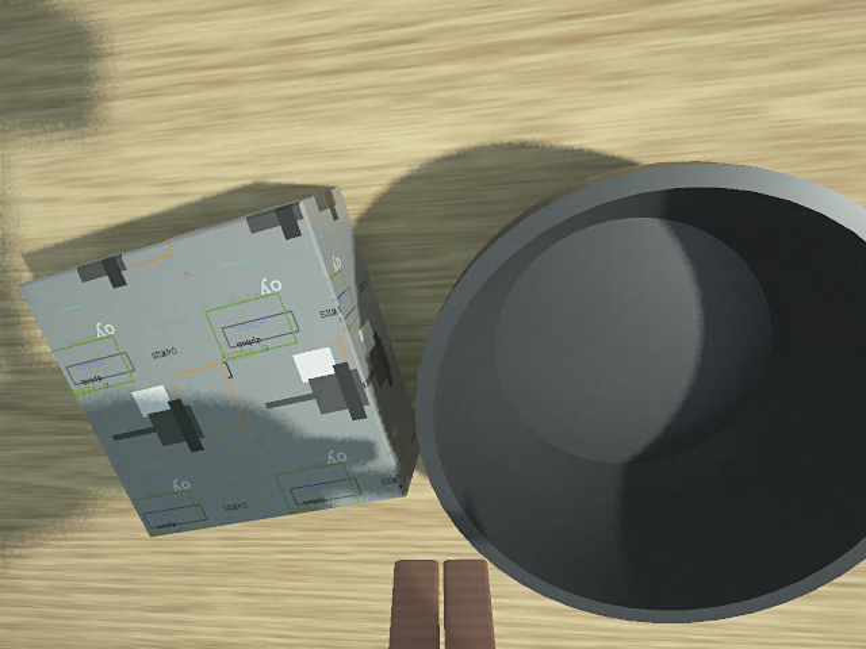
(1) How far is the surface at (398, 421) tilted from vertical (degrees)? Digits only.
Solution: 0
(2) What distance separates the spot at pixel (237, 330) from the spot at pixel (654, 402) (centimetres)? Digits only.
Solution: 12.9
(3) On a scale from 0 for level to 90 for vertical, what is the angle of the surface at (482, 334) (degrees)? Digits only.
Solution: 57
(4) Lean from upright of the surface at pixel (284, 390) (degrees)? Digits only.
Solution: 90
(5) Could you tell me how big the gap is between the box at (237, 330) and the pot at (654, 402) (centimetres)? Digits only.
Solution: 1.5
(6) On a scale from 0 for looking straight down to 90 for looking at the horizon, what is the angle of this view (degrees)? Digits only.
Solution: 21
